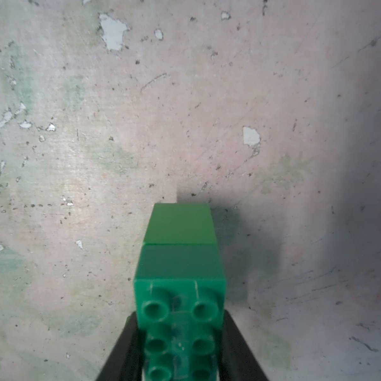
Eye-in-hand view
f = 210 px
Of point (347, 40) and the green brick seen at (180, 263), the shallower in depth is the green brick seen at (180, 263).
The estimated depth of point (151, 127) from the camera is 13.2 cm.
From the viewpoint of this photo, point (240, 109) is 13.1 cm away.
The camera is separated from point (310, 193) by 14.6 cm.
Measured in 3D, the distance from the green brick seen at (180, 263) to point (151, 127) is 8.3 cm.
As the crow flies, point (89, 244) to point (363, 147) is 19.0 cm.
